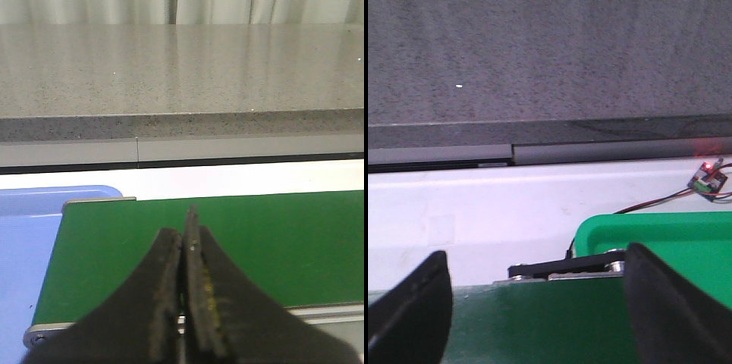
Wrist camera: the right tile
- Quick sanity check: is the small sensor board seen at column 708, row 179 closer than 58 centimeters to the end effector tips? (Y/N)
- Y
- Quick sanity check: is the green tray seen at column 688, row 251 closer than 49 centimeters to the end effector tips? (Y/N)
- Y
